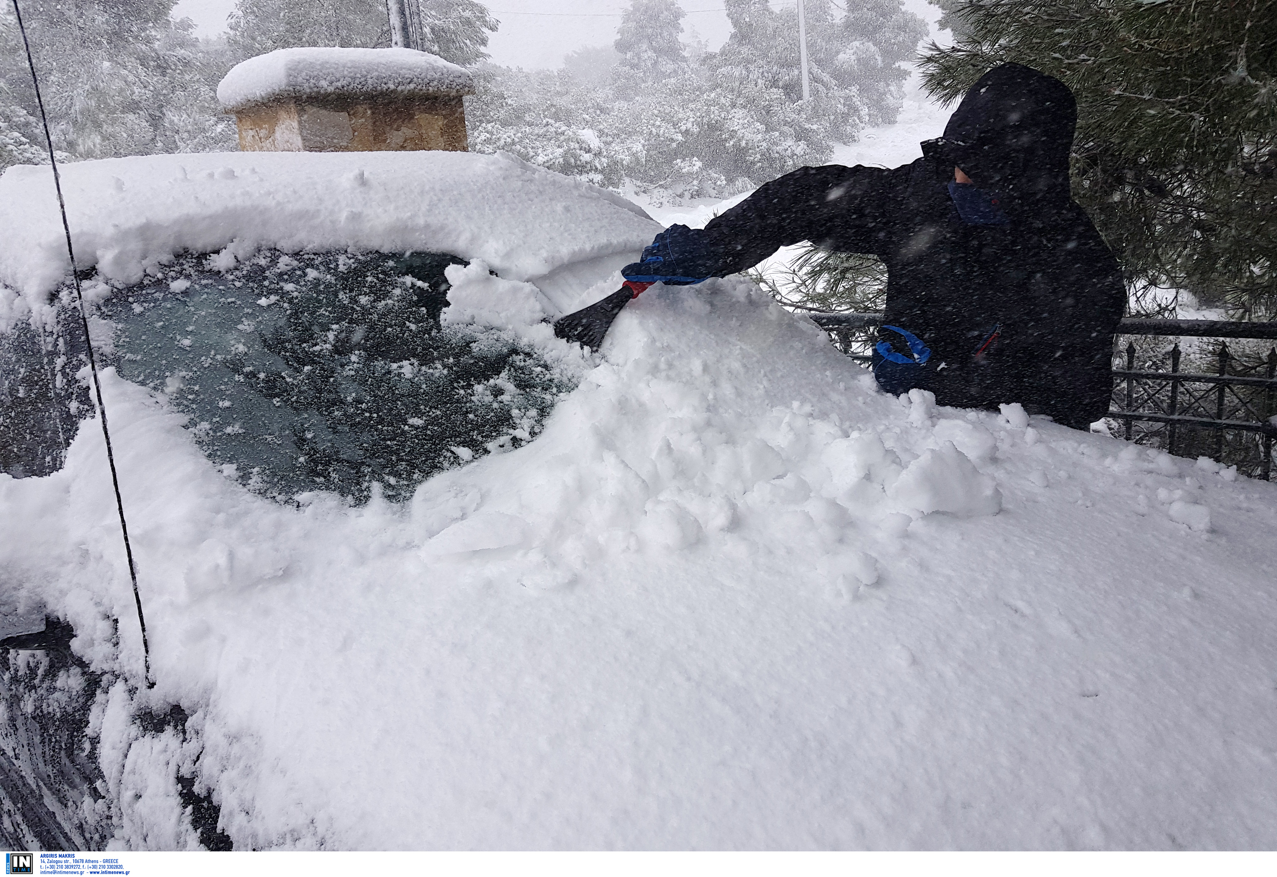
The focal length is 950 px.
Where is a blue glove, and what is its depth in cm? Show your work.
Position in the image: (673, 259)
Edges: (621, 271), (715, 254)
Size in the image = √((715 − 621)² + (271 − 254)²) = 96 px
Real size ≈ 19.6 cm
Depth = focal length × real size / size in the image = 950 × 19.6 / 96 = 194.0 cm
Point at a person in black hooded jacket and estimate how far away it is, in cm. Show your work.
Position in the image: (952, 256)
Edges: (668, 229), (1124, 290)
Size in the image = √((1124 − 668)² + (290 − 229)²) = 460 px
Real size ≈ 105.7 cm
Depth = focal length × real size / size in the image = 950 × 105.7 / 460 = 218.3 cm
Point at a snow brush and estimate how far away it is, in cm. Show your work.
Position in the image: (597, 317)
Edges: (563, 340), (650, 283)
Size in the image = √((650 − 563)² + (340 − 283)²) = 104 px
Real size ≈ 19.8 cm
Depth = focal length × real size / size in the image = 950 × 19.8 / 104 = 180.9 cm
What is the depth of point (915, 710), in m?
1.20
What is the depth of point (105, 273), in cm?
167.6
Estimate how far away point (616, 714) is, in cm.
119.8
